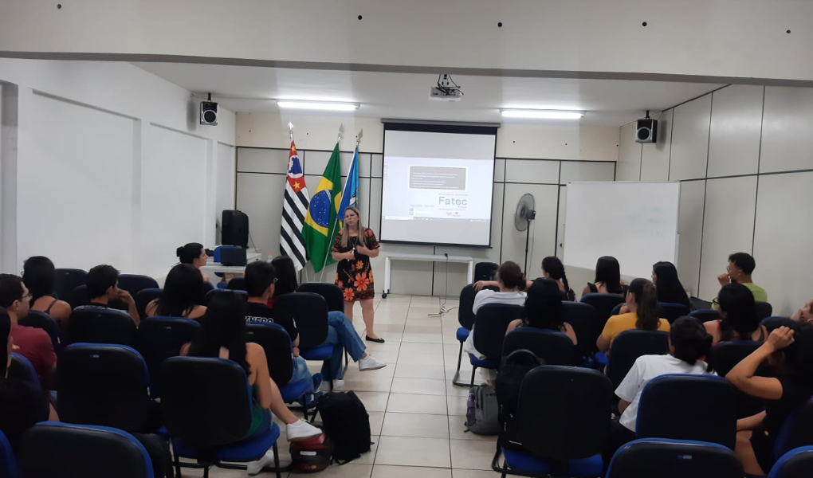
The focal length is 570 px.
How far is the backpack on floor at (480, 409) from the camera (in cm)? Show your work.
Opposite edges: (483, 383), (483, 435)
True size ≈ 37.0 cm
Apparent size = 435 - 383 = 52 px
Distance = focal length × true size / apparent size = 570 × 37.0 / 52 = 405.6 cm
